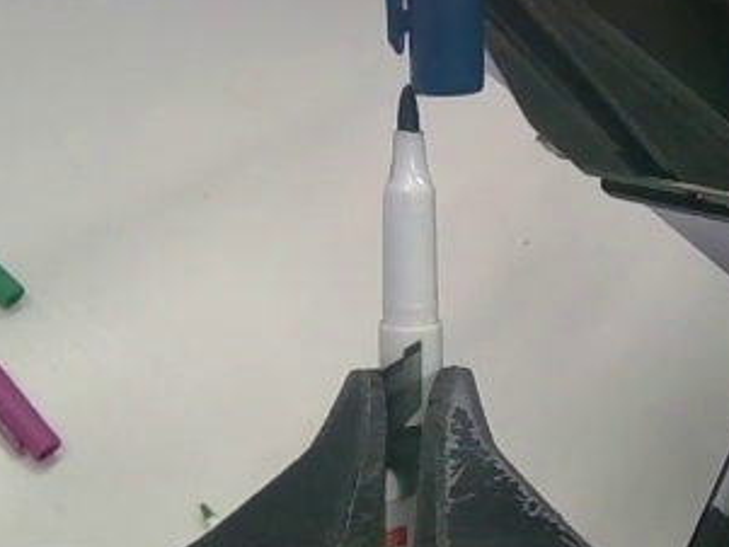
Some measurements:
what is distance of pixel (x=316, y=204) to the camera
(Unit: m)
The camera is 0.519 metres from pixel (x=316, y=204).

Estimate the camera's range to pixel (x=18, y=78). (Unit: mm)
Around 487 millimetres.

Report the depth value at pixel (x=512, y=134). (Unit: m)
Somewhere near 0.654 metres.

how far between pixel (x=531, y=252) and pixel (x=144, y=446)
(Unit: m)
approx 0.280 metres

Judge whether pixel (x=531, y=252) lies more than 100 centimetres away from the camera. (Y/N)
N

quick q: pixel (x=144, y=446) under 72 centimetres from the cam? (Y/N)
Y

